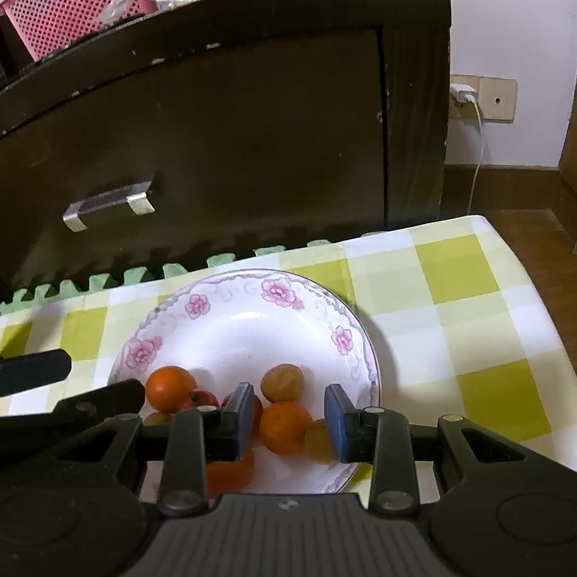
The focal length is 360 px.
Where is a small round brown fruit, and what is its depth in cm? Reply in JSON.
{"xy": [283, 382], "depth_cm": 21.3}
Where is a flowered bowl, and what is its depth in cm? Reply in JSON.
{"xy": [234, 324], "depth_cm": 26.6}
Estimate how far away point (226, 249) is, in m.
0.321
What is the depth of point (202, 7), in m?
0.156
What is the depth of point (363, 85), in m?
0.201
